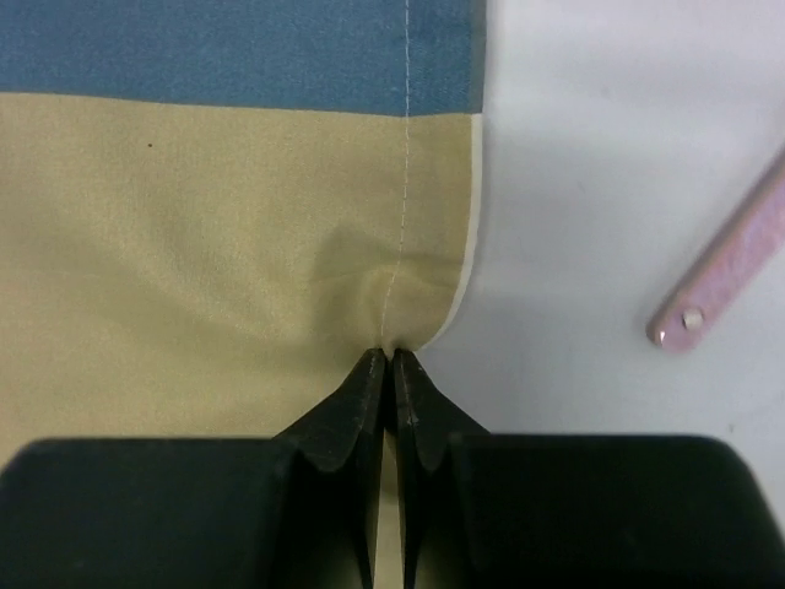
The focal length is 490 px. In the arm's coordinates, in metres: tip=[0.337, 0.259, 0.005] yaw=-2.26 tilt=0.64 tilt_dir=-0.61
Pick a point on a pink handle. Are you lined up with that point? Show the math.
Pink handle: at (737, 254)
Spot straight below the gripper: (388, 360)
Error right in the image ≈ 0.100 m
Error up in the image ≈ 0.032 m
Image right, in the arm's axes = (cos(yaw), sin(yaw)) = (cos(-2.26), sin(-2.26)) = (-0.636, -0.772)
Image up, in the arm's axes = (-sin(yaw), cos(yaw)) = (0.772, -0.636)
Move = error right · image right + error up · image up = 0.100 · (-0.636, -0.772) + 0.032 · (0.772, -0.636) = (-0.039, -0.098) m
Target = tip + move = (0.337, 0.259) + (-0.039, -0.098) = (0.298, 0.161) m
Length of the move = √((-0.039)² + (-0.098)²) = 0.105 m
Lined up (within 0.02 m)? 0.105 ≥ 0.02, so no
